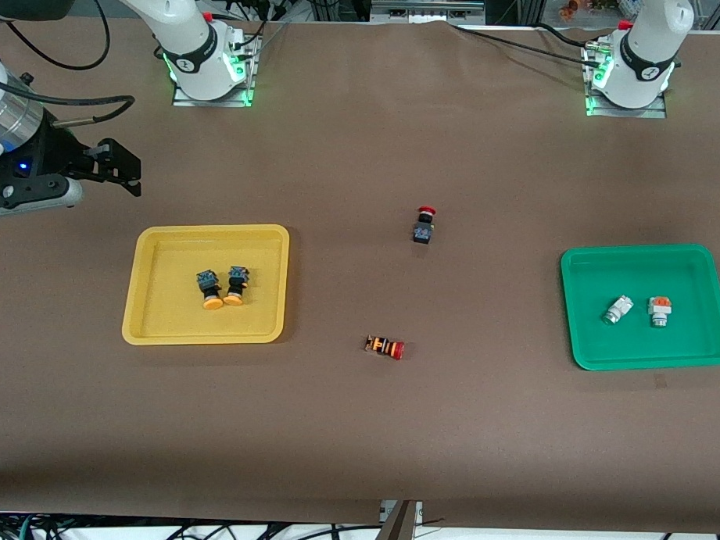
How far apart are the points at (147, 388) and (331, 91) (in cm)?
79.9
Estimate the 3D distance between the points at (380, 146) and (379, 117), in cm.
7.6
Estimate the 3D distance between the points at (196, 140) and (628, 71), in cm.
102.6
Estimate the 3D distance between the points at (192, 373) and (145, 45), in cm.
86.7
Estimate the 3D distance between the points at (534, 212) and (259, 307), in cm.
64.3
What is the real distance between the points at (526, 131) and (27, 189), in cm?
98.9
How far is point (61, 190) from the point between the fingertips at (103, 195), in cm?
4.9
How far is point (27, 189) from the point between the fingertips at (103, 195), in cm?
8.4
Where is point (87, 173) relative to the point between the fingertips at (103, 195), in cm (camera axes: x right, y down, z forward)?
2.8, -1.4, -7.9
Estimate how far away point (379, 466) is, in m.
0.987
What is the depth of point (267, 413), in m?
1.014
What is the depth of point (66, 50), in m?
1.308
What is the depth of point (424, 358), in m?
1.053
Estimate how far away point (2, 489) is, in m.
0.974
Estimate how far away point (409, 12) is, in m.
2.185
